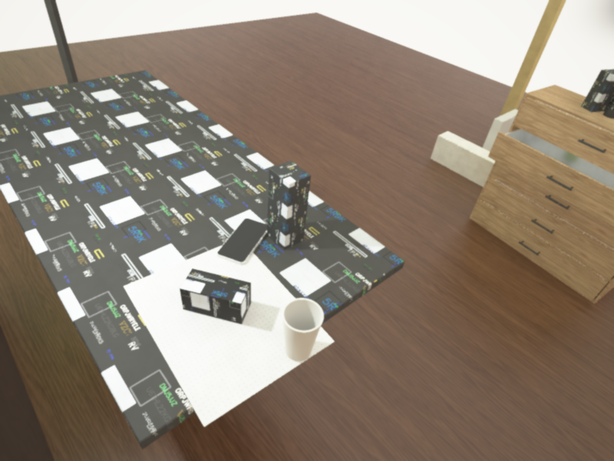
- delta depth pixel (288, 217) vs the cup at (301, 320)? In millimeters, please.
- 160 mm
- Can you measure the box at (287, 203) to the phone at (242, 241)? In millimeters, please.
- 170 mm
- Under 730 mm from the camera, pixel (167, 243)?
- no
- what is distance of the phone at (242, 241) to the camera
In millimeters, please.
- 1012 mm
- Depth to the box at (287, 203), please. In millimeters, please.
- 923 mm
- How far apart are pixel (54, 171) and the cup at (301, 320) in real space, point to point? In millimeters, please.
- 881 mm
